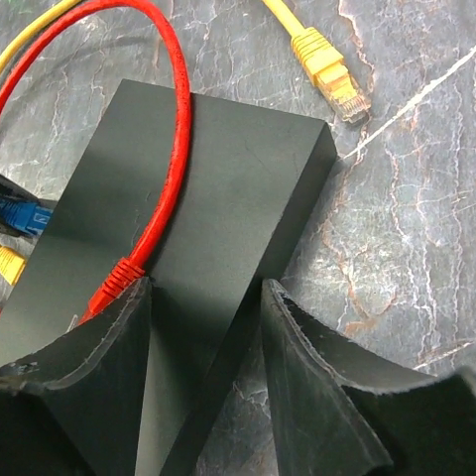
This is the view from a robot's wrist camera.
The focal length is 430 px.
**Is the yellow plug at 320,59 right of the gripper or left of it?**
right

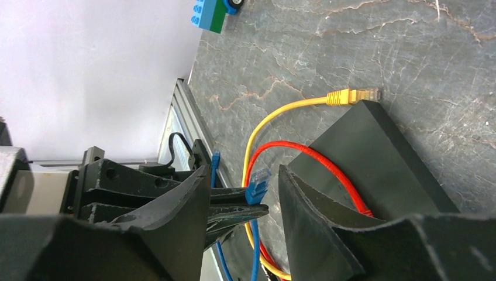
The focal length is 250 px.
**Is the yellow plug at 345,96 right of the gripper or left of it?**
right

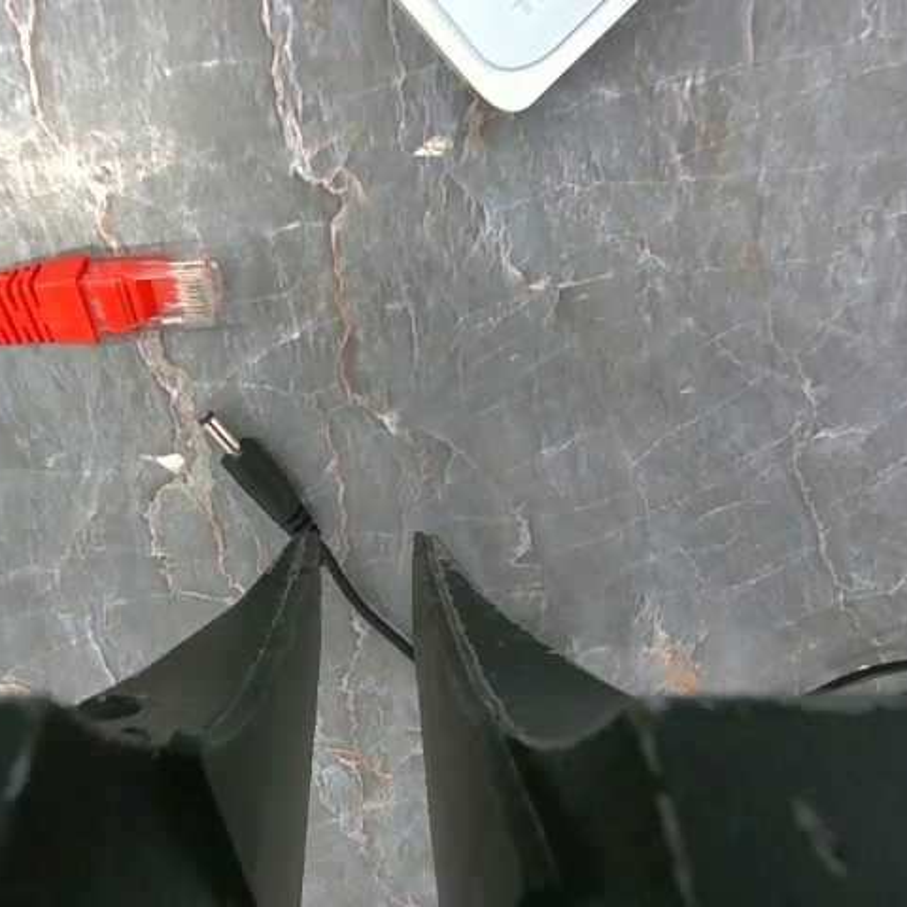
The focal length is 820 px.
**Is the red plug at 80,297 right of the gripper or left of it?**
left

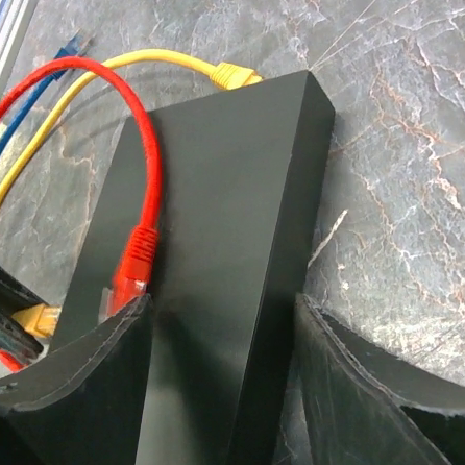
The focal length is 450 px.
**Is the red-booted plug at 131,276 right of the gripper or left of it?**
left

